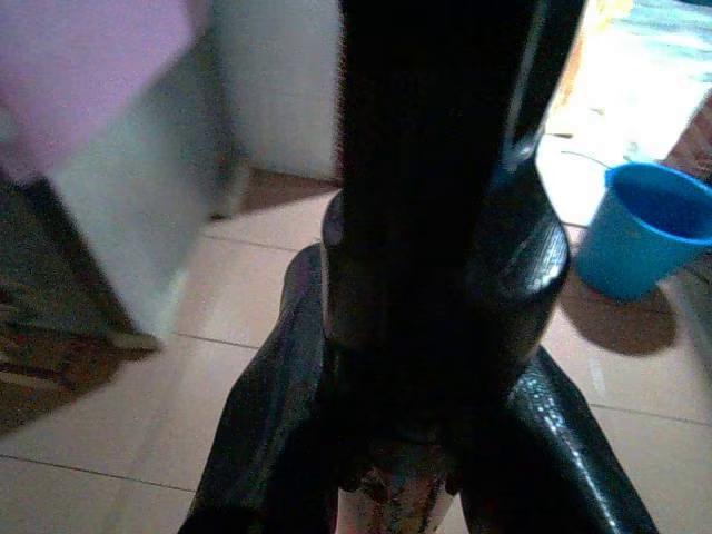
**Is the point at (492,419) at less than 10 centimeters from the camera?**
yes

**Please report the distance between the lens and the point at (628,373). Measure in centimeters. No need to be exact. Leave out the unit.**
93

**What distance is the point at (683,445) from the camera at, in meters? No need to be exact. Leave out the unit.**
0.85

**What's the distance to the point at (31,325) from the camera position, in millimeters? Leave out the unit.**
821

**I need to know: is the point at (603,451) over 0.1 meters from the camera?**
no

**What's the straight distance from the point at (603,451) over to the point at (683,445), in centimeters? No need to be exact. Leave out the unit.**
102

